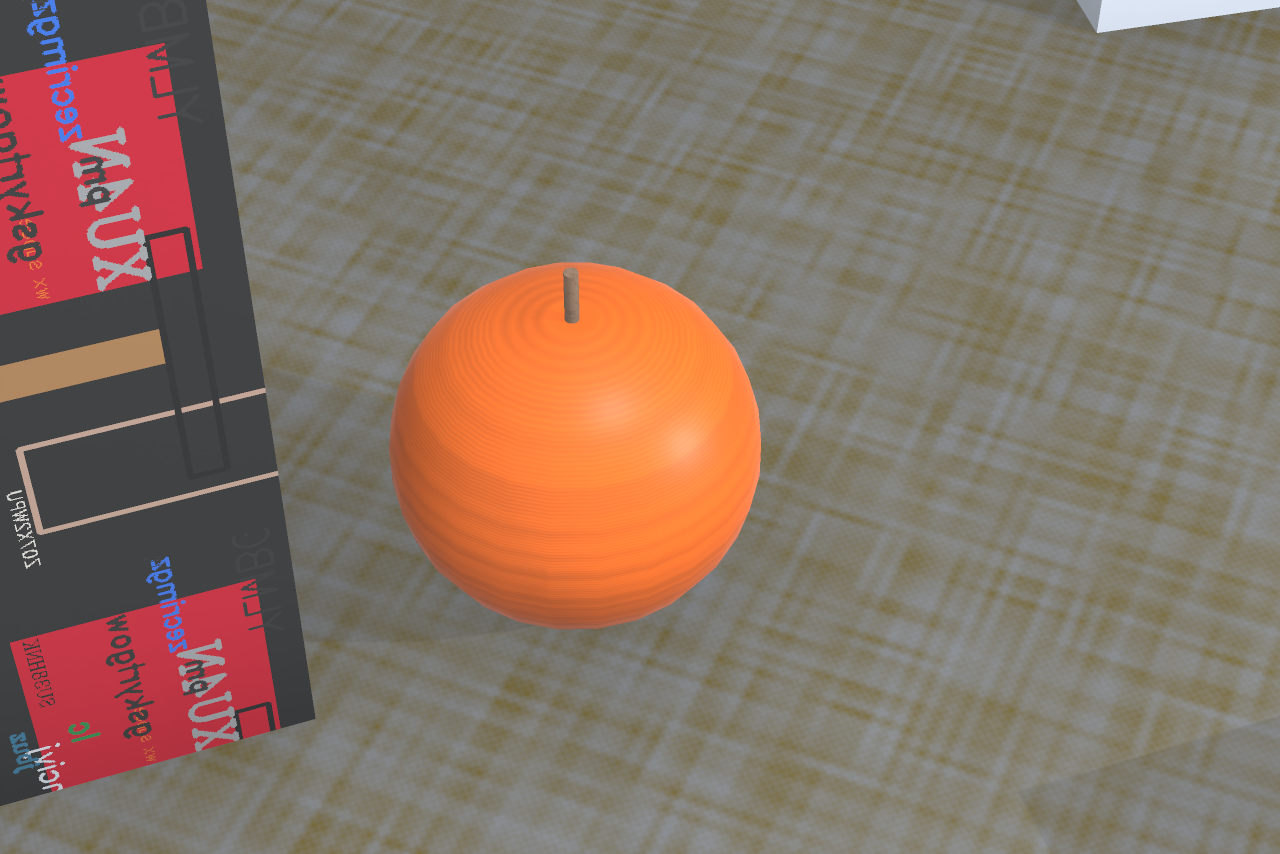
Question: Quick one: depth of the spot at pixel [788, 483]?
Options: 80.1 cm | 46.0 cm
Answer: 46.0 cm

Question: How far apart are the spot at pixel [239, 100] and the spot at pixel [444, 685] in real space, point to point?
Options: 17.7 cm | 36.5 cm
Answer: 17.7 cm

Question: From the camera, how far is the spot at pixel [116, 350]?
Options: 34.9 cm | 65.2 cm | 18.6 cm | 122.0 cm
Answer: 34.9 cm

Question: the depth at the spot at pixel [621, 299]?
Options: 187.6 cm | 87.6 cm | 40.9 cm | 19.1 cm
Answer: 40.9 cm

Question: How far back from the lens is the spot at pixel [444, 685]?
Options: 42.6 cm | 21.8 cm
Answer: 42.6 cm

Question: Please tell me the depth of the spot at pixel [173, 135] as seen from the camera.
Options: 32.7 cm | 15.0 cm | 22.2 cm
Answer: 32.7 cm

